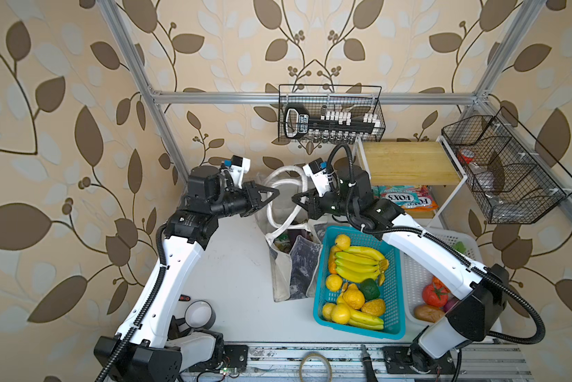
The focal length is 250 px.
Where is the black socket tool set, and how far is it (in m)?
(333, 127), 0.849 m
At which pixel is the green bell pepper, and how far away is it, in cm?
(369, 287), 83.3 cm
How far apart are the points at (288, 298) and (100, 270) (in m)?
0.56
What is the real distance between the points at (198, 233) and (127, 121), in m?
0.61
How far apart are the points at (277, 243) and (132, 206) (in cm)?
51.2
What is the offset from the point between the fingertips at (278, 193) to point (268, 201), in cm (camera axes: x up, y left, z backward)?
-2.3, 2.3, 3.3
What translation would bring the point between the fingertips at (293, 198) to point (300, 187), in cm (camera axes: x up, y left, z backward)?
2.7, -2.0, 4.0
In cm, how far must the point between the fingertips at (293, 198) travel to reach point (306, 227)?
9.6
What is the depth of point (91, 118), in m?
0.69
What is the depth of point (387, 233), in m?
0.52
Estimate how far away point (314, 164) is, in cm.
62.5
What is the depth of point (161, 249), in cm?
45.1
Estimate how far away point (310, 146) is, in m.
1.12
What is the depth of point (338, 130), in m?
0.88
